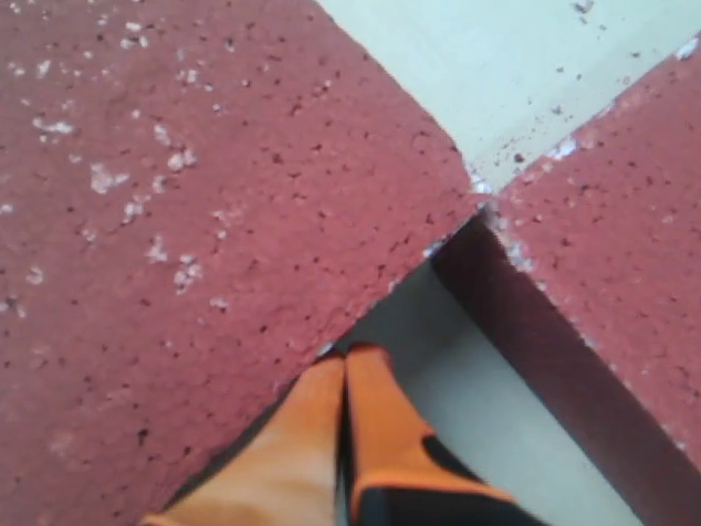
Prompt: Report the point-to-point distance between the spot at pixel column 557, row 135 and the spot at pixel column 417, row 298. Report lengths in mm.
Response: The distance is about 77 millimetres.

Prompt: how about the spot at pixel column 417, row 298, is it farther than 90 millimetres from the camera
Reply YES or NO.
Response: YES

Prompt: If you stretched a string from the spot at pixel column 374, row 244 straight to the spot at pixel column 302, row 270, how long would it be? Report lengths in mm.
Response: Just about 16 millimetres.

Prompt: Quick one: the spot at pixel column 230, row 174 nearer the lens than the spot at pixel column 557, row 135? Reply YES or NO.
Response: YES

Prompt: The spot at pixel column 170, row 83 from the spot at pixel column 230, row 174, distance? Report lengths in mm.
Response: Estimated: 25 millimetres.

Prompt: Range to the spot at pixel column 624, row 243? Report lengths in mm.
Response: 127 millimetres, roughly.

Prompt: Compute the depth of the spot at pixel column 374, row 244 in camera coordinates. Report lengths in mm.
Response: It's about 113 millimetres away.

